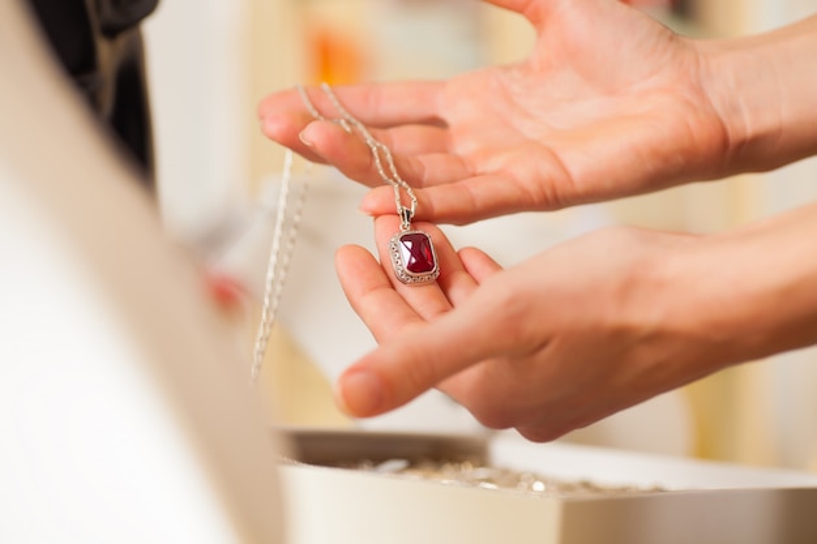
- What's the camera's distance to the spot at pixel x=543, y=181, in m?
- 0.693 m
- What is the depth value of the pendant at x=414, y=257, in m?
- 0.611 m
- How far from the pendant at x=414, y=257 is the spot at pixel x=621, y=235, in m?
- 0.109 m
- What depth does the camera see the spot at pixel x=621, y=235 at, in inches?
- 20.6 in
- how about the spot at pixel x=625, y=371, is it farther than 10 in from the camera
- yep
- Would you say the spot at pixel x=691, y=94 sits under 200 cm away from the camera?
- yep
